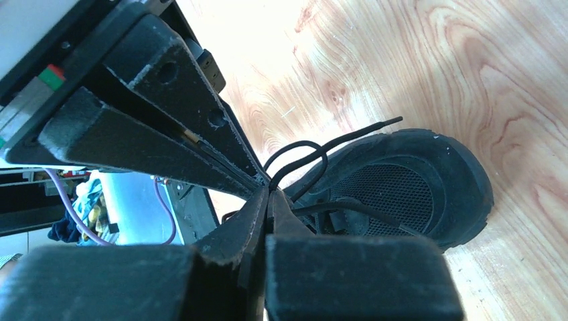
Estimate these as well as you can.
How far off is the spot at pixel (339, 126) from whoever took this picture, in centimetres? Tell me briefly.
Approximately 27.4 cm.

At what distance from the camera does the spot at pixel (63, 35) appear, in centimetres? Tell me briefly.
That's 8.1 cm.

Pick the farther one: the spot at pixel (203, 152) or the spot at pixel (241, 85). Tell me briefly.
The spot at pixel (241, 85) is the farther one.

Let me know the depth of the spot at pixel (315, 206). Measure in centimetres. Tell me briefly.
About 20.0 cm.

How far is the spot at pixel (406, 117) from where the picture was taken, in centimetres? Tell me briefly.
Looks like 22.8 cm.

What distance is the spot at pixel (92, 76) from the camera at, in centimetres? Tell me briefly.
Estimated at 8.4 cm.

